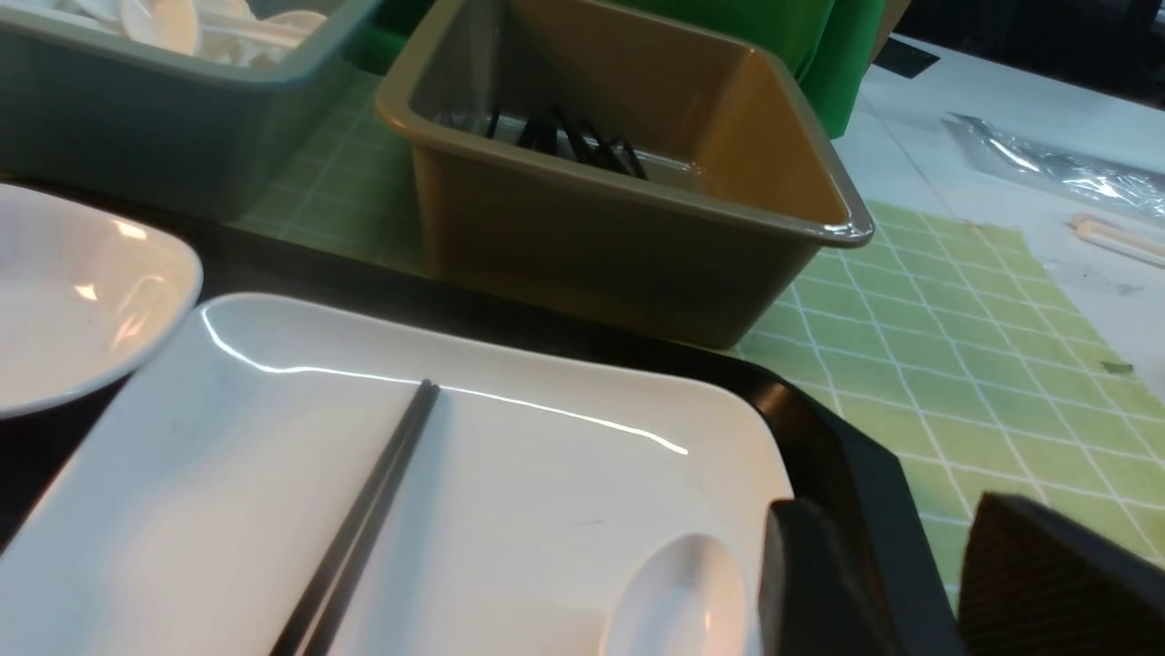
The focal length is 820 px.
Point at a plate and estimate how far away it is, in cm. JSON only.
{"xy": [584, 461], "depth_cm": 33.0}
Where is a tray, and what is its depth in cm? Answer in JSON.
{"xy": [843, 470], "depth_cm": 32.9}
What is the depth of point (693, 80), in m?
0.600
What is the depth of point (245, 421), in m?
0.299
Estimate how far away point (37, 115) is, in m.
0.362
